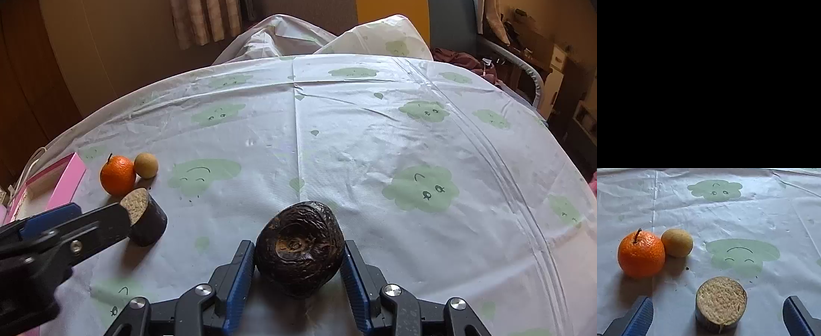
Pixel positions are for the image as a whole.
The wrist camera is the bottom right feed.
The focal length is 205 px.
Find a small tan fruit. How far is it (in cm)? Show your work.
Position in the image: (677, 242)
Edge pixels: (677, 228), (677, 258)
Span in the image = 258 - 228 = 30 px
Actual span ≈ 2.5 cm
Distance = focal length × actual span / span in the image = 205 × 2.5 / 30 = 17.1 cm
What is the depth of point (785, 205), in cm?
24.1
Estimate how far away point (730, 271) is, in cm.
17.4
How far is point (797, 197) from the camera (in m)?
0.257
